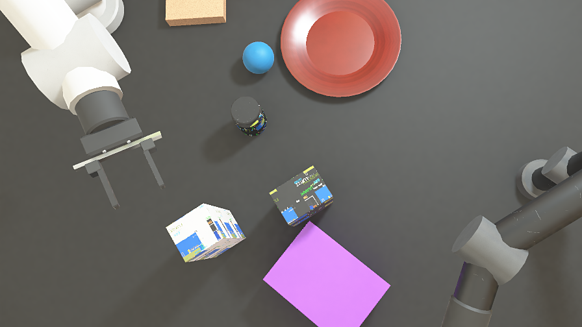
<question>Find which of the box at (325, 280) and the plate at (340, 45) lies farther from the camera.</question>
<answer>plate</answer>
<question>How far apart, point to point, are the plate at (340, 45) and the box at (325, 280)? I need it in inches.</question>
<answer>19.5</answer>
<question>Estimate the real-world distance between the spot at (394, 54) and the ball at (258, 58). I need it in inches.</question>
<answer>11.2</answer>
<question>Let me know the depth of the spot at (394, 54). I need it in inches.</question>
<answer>36.4</answer>
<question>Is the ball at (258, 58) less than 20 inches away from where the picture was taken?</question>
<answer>No.</answer>
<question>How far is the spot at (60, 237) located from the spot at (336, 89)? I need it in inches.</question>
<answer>26.3</answer>
